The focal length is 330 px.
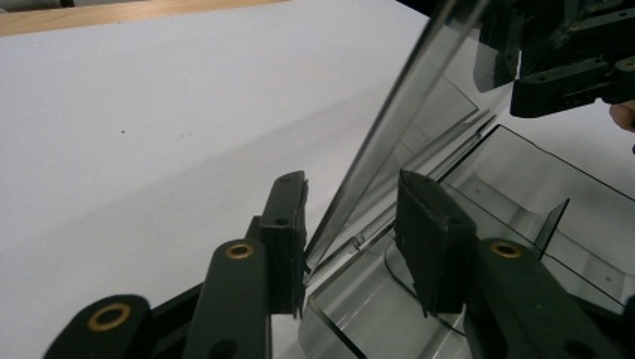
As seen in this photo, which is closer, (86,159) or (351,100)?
(86,159)

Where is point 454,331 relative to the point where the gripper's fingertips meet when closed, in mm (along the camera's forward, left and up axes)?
(42, -56, -66)

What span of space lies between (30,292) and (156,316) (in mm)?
116

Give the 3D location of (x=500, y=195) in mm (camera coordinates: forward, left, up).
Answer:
(232, -131, -11)

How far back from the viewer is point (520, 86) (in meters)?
0.167

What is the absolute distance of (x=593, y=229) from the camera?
203 mm

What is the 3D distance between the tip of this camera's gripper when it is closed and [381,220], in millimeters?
32

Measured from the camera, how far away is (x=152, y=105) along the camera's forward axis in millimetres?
231

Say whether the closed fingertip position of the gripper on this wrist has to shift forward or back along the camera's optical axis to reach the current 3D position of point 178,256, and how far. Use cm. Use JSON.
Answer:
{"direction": "forward", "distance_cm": 4.4}

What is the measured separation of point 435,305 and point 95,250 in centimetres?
15.3

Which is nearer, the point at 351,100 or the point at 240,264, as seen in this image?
the point at 240,264

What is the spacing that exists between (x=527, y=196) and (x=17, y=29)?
45.3 centimetres

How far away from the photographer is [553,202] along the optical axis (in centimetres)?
21.1

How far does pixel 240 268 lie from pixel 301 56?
296mm

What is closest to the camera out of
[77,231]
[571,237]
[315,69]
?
[77,231]

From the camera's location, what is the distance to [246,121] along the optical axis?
0.238 metres

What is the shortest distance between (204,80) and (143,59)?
0.057 meters

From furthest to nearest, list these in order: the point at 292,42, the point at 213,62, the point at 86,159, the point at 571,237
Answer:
the point at 292,42 → the point at 213,62 → the point at 571,237 → the point at 86,159

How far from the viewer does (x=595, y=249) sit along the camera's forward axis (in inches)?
8.18

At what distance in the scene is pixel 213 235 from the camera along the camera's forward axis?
16.9 centimetres

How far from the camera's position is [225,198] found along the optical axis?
0.187 metres

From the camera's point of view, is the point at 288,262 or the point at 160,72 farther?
the point at 160,72

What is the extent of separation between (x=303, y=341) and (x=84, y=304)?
93 mm

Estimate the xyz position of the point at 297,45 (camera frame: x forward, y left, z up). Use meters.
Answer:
(0.340, 0.022, 0.141)

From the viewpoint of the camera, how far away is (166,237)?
6.45 inches

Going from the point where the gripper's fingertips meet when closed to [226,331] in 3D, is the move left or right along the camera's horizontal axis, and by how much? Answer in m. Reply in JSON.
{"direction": "left", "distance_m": 0.024}

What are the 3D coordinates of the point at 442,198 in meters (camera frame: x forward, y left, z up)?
(0.085, -0.032, -0.005)
